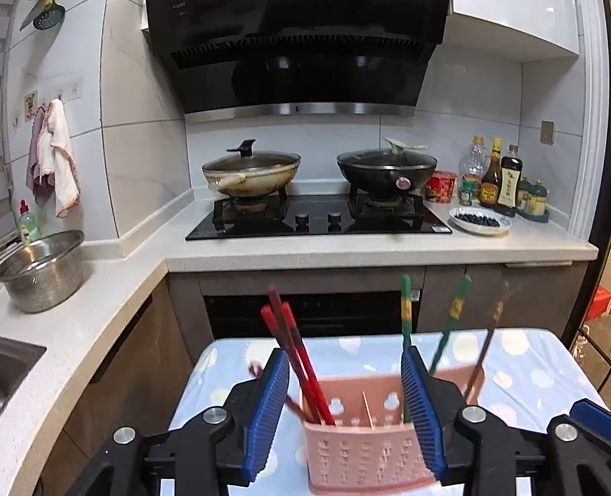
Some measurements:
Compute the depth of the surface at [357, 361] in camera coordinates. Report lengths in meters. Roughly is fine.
The surface at [357, 361] lies at roughly 0.47 m from the camera.
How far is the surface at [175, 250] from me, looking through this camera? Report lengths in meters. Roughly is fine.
The range from the camera to the surface at [175, 250] is 0.80 m.
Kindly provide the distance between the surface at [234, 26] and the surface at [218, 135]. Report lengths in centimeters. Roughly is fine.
From the surface at [234, 26] to the surface at [218, 135] it is 51 cm.
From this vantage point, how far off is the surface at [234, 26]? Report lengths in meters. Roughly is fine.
Looking through the camera, the surface at [234, 26] is about 0.75 m away.
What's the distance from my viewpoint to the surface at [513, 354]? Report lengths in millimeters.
Along the camera's viewing axis, the surface at [513, 354] is 455 mm out.
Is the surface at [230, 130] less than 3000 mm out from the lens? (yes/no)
yes
